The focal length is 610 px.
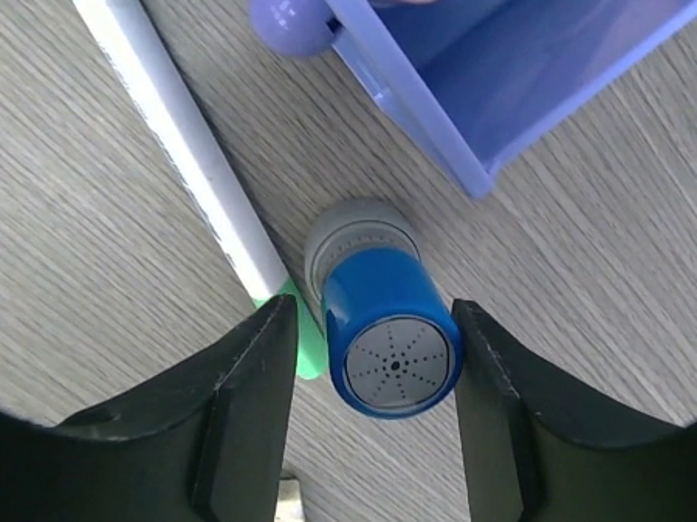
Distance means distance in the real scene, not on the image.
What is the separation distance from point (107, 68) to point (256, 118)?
0.038 metres

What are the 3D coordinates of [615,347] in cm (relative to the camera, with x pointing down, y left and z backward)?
(3.0, -9.2, -20.4)

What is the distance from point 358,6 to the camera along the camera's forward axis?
82 mm

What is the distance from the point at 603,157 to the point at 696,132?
3.1cm

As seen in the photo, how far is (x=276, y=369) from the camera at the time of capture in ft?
0.384

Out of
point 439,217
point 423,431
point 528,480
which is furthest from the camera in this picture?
point 423,431

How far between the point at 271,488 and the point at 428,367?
3.7 centimetres

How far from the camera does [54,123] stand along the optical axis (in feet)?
0.512

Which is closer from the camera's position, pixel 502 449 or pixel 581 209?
pixel 502 449

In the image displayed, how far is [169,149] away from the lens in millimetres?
153

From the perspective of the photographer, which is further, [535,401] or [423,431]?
[423,431]

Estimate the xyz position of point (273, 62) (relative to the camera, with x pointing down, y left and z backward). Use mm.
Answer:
(-51, 19, -156)

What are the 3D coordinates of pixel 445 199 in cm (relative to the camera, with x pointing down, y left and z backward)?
(-1.8, -2.8, -17.6)

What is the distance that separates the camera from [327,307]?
0.431ft

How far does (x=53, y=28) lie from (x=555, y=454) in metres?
0.149

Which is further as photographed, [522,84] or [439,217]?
[439,217]

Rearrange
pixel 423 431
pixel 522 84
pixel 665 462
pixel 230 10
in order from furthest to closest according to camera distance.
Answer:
pixel 423 431 > pixel 230 10 > pixel 522 84 > pixel 665 462

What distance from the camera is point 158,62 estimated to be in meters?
0.147

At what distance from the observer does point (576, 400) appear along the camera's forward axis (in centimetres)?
8.3

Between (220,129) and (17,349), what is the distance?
8.7 cm

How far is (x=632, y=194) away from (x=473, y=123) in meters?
0.098

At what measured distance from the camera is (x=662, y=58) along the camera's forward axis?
0.168 meters

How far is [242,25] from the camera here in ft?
0.500
